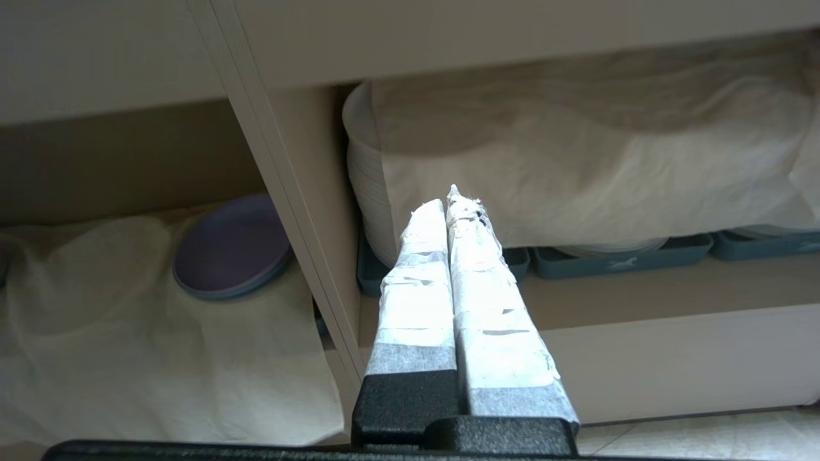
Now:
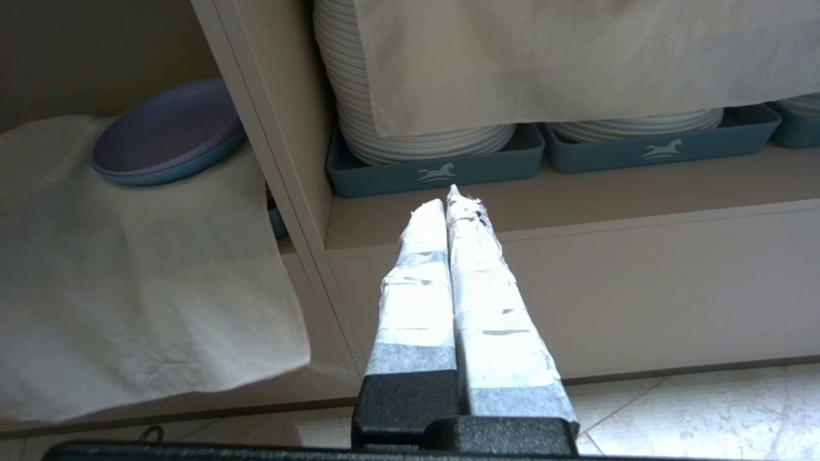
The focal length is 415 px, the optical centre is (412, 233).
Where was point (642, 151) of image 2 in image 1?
[606, 264]
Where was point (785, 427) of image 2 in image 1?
out of view
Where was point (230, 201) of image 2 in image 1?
[286, 312]
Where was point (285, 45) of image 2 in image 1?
[332, 208]
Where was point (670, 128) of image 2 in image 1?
[627, 248]
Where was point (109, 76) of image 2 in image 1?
[168, 177]
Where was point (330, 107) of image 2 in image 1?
[357, 220]
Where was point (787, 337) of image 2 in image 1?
[732, 396]
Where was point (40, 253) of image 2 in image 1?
[138, 352]
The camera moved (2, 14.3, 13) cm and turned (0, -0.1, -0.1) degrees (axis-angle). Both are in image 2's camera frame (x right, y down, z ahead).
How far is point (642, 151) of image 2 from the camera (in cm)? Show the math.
In image 1: (606, 264)
Lens distortion: small
Without the rotation = (606, 264) rotated by (0, 0.1, 0.1) degrees = (607, 264)
Parallax in y = 264 − 151 = 113 px
Pixels from centre = 264 − 233 = 31 px
Depth = (focal length × move down − pixels from centre × move ahead) ÷ parallax = (415 × 14.3 − 31 × 13) ÷ 113 = (5934.5 − 403) ÷ 113 = 5531.5 ÷ 113 = 49.0 cm
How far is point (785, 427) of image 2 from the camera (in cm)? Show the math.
In image 1: out of view, so can't triangulate
Depth by eye ≈ 62.6 cm
